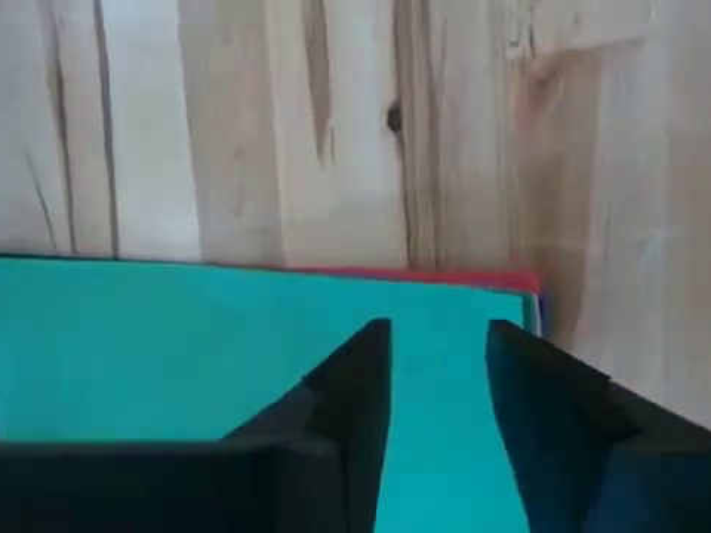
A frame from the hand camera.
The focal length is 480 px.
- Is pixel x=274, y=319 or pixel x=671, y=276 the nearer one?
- Pixel x=671, y=276.
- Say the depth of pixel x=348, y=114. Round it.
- 17 cm.
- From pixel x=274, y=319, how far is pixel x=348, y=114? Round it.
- 8 cm.
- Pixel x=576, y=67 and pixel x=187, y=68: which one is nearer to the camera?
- Pixel x=576, y=67.
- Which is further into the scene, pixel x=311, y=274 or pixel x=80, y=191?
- Pixel x=80, y=191.
